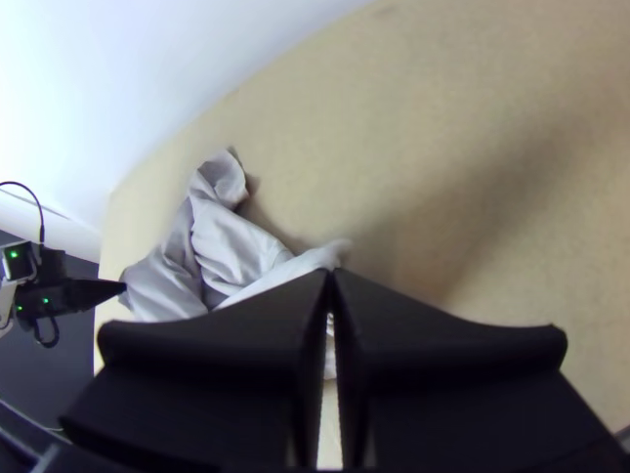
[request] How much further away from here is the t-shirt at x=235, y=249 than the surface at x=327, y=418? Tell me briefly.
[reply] Just about 113 millimetres.
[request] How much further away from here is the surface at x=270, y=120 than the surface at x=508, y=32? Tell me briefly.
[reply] Just about 200 millimetres.
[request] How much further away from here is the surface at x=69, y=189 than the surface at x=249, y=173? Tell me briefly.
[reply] Just about 414 millimetres.
